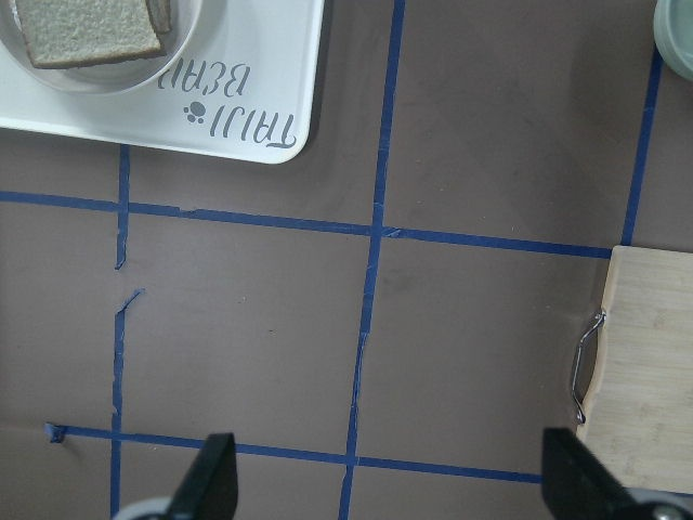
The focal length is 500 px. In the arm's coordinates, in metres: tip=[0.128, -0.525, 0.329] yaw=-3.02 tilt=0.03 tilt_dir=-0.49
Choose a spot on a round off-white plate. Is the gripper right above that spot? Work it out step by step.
Round off-white plate: pixel (112, 78)
Where the gripper would land: (370, 287)
Offset right in the picture: about -0.237 m
Offset up in the picture: about 0.202 m
Picture right, in the arm's axes = (cos(yaw), sin(yaw)) = (cos(-3.02), sin(-3.02)) = (-0.993, -0.121)
Picture up, in the arm's axes = (-sin(yaw), cos(yaw)) = (0.121, -0.993)
Move = offset right * picture right + offset up * picture up = -0.237 * (-0.993, -0.121) + 0.202 * (0.121, -0.993) = (0.260, -0.172) m
Target = tip + move = (0.128, -0.525) + (0.260, -0.172) = (0.388, -0.697) m
Length of the move = sqrt(0.260^2 + (-0.172)^2) = 0.312 m
Lined up (within 0.02 m)? 0.312 >= 0.02, so no
